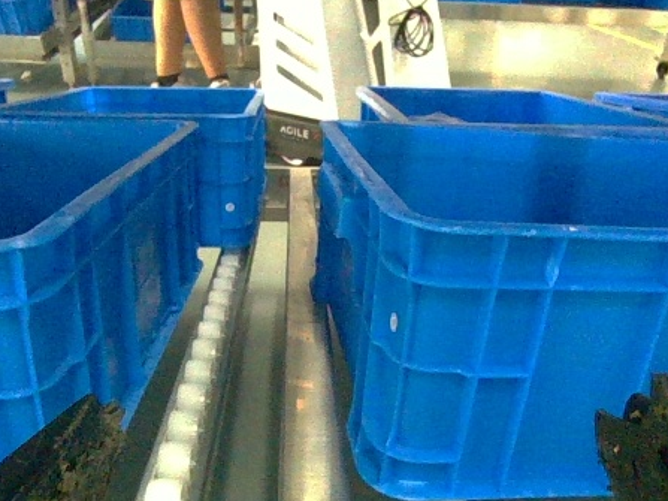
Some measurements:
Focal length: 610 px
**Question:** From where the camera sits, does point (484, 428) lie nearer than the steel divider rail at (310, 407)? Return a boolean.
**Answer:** true

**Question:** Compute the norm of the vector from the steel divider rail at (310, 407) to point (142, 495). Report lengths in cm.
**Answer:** 12.9

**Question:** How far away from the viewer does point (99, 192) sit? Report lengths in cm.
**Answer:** 33.5

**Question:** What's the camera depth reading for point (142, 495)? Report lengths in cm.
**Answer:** 35.6

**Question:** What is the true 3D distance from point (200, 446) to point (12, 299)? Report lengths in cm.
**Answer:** 19.3

